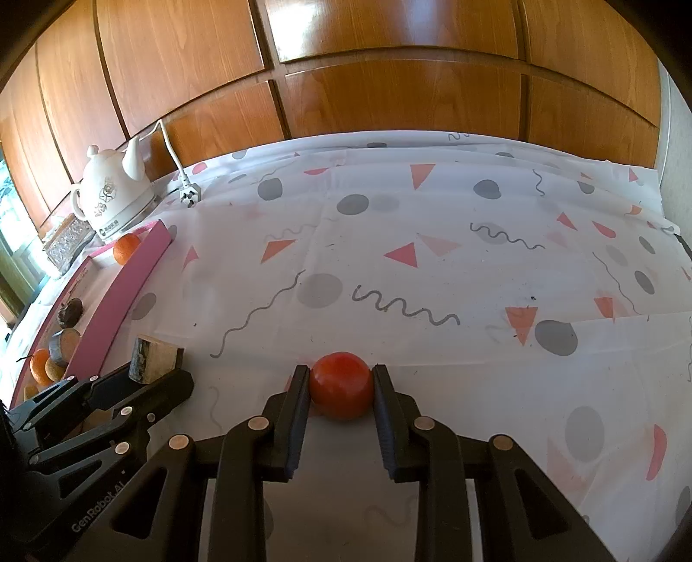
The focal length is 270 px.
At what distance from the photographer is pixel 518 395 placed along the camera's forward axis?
0.342ft

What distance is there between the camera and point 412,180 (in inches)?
9.43

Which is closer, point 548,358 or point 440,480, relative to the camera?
point 440,480

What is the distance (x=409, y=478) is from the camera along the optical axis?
6.5 cm

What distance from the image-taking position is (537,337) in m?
0.12

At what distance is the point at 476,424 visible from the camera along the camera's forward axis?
101 millimetres

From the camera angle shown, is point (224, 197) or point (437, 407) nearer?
point (437, 407)

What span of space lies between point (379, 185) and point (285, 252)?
0.12 meters

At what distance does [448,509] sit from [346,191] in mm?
267

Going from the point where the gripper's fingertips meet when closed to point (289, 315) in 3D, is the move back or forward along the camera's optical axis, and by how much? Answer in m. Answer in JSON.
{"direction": "forward", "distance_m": 0.035}

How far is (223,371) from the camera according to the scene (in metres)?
0.14

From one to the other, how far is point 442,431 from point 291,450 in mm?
48

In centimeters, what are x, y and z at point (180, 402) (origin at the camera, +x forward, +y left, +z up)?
(12.3, 8.9, -5.7)

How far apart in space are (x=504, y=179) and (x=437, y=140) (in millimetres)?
151

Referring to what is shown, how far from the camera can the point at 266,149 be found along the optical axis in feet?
1.20

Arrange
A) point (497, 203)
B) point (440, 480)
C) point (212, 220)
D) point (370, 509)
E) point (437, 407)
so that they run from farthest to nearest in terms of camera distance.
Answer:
point (212, 220), point (497, 203), point (437, 407), point (370, 509), point (440, 480)

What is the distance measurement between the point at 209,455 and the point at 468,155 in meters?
0.39

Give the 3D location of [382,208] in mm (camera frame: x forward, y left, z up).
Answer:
(233, -40, 86)

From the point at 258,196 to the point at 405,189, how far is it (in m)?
0.16

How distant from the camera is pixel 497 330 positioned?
13.2 cm

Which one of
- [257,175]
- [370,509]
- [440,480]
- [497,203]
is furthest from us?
[257,175]

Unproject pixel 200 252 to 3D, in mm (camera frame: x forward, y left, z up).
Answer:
(227, 133, 47)

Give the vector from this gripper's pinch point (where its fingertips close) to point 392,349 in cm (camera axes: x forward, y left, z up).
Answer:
(0.8, -2.7, 1.1)

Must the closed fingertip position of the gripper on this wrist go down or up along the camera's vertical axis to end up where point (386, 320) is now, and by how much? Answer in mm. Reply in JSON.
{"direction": "up", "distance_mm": 25}

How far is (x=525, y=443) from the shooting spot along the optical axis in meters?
0.09

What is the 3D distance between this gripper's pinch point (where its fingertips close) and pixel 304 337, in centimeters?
3.4

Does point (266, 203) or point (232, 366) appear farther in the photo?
point (266, 203)
